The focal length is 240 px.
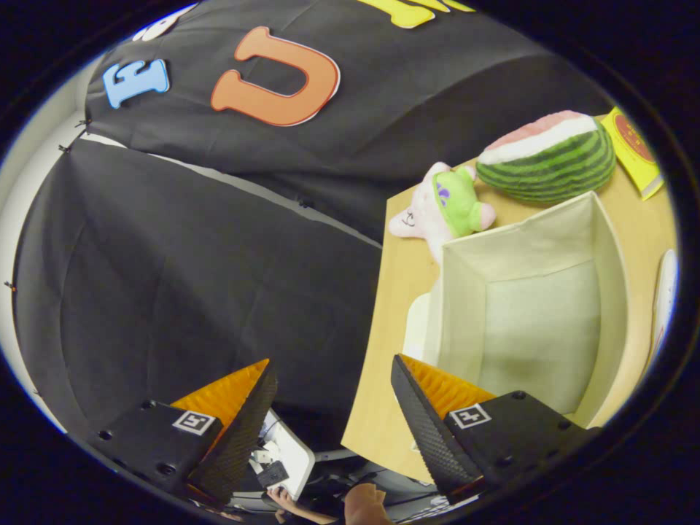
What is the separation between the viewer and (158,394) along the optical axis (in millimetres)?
490

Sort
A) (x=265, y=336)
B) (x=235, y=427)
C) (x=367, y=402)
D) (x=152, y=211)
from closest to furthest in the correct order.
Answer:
(x=235, y=427)
(x=367, y=402)
(x=152, y=211)
(x=265, y=336)

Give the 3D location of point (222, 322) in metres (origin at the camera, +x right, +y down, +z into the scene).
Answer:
(-0.451, 0.247, 0.722)

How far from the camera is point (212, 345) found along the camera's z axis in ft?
2.250

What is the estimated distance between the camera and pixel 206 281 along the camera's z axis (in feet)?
2.275

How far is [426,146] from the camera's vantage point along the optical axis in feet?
1.682

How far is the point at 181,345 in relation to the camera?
614 mm

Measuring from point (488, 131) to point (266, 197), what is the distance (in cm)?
76.9

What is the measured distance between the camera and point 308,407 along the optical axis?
2.890 feet

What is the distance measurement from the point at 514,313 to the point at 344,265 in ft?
2.328

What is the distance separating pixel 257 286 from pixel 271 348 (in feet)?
0.966

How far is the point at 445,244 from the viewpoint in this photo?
260 millimetres

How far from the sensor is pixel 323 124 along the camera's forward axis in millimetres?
503

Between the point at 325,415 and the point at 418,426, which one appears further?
the point at 325,415

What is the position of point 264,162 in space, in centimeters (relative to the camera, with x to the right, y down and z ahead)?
(-26.9, -37.2, 66.0)

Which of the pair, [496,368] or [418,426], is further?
[496,368]

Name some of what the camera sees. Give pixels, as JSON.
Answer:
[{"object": "pale wooden tabletop", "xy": [395, 350]}, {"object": "cream fabric storage box", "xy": [610, 292]}]

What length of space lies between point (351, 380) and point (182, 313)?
821 mm
